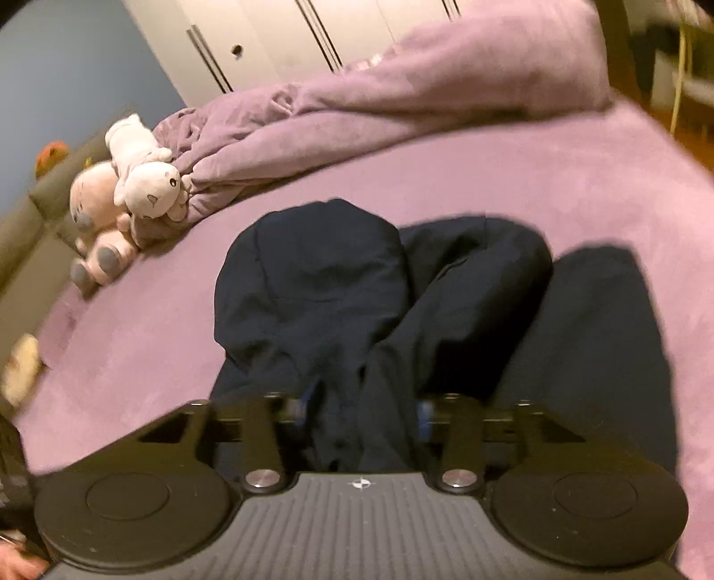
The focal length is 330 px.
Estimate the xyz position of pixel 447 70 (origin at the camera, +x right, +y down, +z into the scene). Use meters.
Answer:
(0.141, -0.383, 0.439)

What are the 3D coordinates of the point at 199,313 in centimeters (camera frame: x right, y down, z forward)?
(-25.2, 1.6, 47.5)

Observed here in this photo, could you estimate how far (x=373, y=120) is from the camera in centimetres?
56.0

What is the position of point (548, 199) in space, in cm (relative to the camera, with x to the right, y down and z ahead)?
(21.4, -11.8, 32.5)

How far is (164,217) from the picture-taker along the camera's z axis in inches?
30.90

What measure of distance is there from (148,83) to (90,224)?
1655 mm

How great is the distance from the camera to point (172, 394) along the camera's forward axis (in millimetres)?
373

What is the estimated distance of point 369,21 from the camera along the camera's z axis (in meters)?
1.417

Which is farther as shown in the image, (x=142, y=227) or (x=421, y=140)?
(x=142, y=227)

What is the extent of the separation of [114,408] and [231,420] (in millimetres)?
509

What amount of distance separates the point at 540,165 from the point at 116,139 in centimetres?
119.8

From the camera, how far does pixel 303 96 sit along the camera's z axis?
0.621 metres

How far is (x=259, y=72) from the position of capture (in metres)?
1.751

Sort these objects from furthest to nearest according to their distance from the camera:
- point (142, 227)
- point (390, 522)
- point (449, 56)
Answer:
point (142, 227)
point (449, 56)
point (390, 522)

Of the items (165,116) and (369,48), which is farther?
(165,116)

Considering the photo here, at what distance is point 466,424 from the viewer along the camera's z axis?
3.11 inches

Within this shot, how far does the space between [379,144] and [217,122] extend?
1.608 feet

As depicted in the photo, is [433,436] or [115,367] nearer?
[433,436]

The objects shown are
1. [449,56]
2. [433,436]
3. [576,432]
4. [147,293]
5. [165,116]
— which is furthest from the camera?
[165,116]

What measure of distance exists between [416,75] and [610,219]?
1.326ft

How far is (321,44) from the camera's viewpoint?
157.3 cm

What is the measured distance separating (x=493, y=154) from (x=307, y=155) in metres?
0.368

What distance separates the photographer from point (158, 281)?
0.656 m
